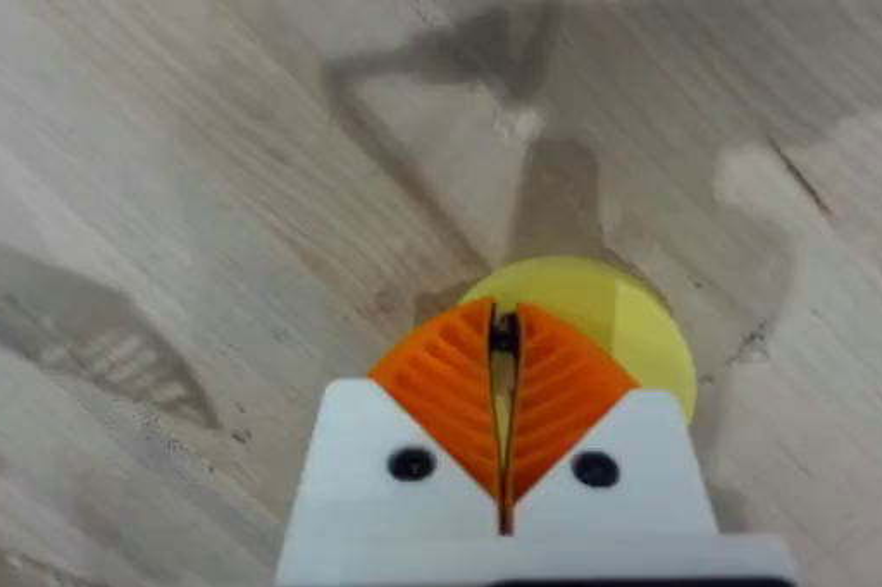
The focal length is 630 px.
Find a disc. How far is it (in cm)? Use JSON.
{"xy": [590, 293], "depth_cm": 21.3}
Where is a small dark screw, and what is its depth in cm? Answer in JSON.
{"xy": [593, 465], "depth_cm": 13.4}
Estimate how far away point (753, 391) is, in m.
0.228
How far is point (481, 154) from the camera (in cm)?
21.0
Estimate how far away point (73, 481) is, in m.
0.260
